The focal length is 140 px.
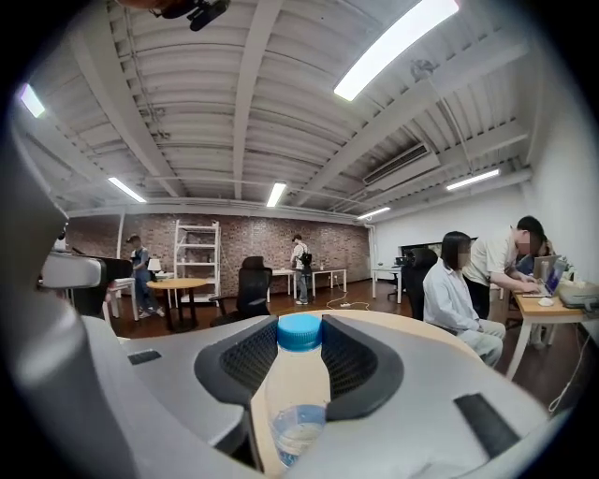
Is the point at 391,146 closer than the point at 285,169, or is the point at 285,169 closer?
the point at 391,146

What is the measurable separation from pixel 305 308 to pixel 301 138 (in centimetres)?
336.1

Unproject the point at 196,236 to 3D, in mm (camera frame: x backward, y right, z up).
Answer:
(-3334, -2890, 154)

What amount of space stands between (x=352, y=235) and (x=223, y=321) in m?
5.47

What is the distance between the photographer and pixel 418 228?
161.36 inches

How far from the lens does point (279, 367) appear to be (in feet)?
1.35

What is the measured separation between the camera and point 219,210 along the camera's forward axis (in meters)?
3.66

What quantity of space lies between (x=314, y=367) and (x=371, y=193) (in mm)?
4248

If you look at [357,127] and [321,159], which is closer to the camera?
[357,127]

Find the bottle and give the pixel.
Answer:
(292, 398)

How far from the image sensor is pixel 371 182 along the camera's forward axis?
110.47 inches

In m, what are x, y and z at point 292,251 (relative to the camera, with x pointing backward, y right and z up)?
(-4.520, -0.291, -0.305)

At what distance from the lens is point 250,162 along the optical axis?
249.8cm

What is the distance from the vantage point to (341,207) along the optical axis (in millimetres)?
4742

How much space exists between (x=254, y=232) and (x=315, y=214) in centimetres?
222.8

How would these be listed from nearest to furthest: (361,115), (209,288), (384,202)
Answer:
(361,115)
(209,288)
(384,202)

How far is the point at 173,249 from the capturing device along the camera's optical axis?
305.7cm

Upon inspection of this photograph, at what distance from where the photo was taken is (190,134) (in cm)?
152.0

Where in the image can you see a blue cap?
(300,332)
